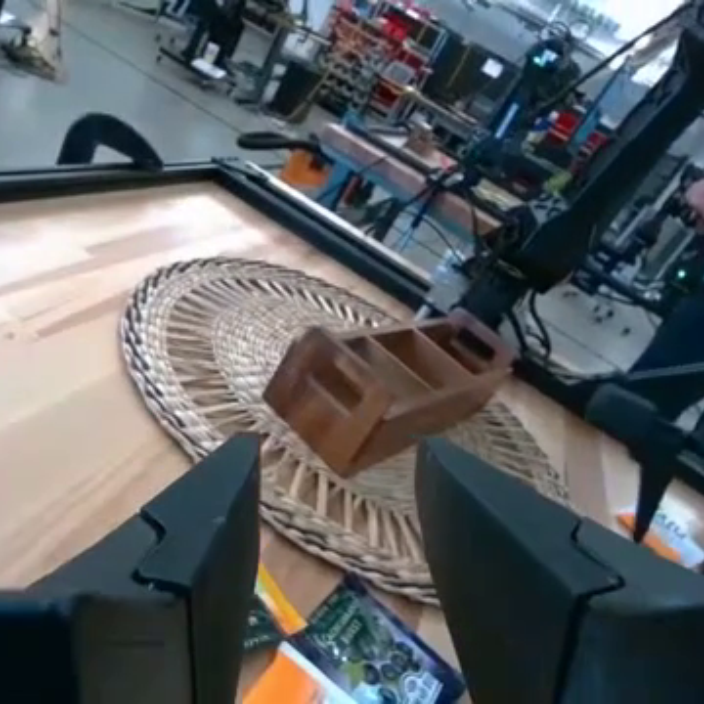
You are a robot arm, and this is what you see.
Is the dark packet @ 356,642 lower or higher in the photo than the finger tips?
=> lower
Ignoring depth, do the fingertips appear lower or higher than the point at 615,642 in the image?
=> higher
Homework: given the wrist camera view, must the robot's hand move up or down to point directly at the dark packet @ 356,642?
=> down
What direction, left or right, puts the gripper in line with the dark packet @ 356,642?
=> right
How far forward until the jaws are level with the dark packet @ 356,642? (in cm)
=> 13 centimetres
